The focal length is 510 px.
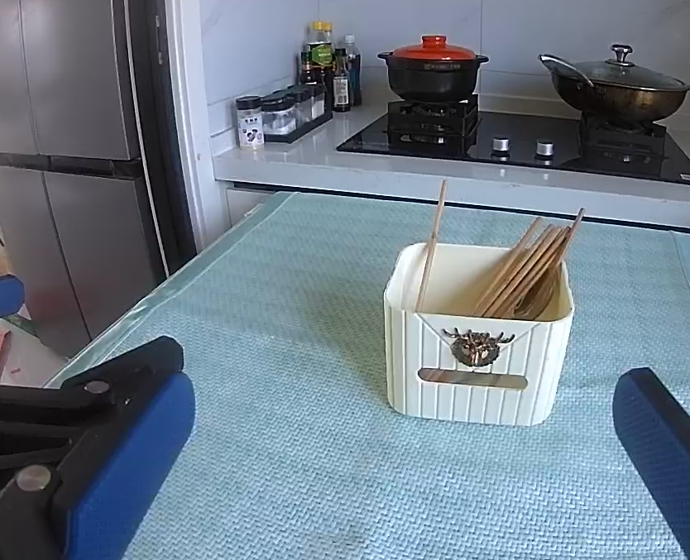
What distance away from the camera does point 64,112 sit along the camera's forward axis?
3.556 ft

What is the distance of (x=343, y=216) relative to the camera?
2.857 ft

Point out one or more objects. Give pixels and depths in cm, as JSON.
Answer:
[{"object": "light green mat", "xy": [343, 538], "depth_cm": 36.3}, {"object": "cream ribbed utensil holder", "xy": [476, 342], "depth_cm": 40.6}]

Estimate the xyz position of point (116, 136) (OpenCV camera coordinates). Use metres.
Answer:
(-0.529, -0.310, 1.043)

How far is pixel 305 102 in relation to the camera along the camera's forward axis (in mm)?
1169

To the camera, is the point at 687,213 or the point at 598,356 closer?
the point at 598,356

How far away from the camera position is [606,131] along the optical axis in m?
0.924

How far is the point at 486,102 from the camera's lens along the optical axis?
129.8 centimetres

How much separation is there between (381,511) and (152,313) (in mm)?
412

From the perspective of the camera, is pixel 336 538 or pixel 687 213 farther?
pixel 687 213

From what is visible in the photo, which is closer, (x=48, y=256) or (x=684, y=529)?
(x=684, y=529)

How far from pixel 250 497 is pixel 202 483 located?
4.7 cm

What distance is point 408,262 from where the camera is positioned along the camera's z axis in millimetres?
507

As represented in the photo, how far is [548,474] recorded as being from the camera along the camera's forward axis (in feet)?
1.293

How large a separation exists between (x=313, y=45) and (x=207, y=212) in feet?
1.838

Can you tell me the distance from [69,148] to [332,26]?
0.788 metres

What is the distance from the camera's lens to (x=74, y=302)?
57.30 inches

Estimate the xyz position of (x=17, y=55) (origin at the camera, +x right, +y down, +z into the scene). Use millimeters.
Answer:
(-917, -566, 1077)
